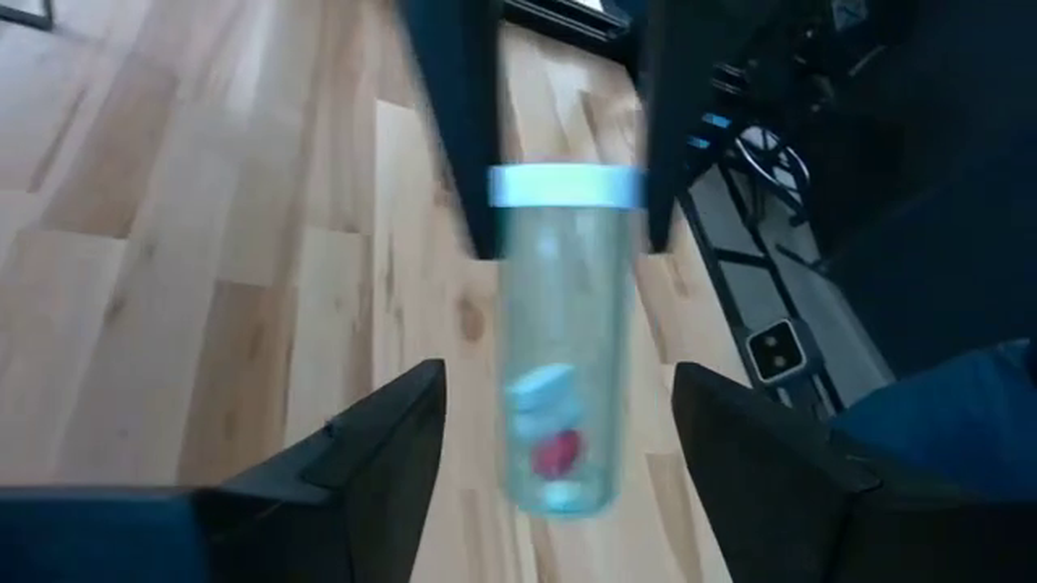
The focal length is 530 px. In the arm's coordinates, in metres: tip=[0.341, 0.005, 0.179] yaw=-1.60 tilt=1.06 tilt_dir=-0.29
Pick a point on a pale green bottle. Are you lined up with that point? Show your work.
Pale green bottle: at (564, 350)
Spot straight below the gripper: (570, 387)
Error right in the picture ≈ -0.009 m
Error up in the picture ≈ -0.002 m
Picture right, in the arm's axes = (cos(yaw), sin(yaw)) = (cos(-1.60), sin(-1.60)) = (-0.029, -1.000)
Picture up, in the arm's axes = (-sin(yaw), cos(yaw)) = (1.000, -0.029)
Move = error right * picture right + error up * picture up = -0.009 * (-0.029, -1.000) + (-0.002) * (1.000, -0.029) = (-0.002, 0.009) m
New position = tip + move = (0.341, 0.005) + (-0.002, 0.009) = (0.339, 0.014) m
Length of the move = sqrt((-0.002)^2 + 0.009^2) = 0.009 m
Lined up (within 0.02 m)? 0.009 < 0.02, so yes
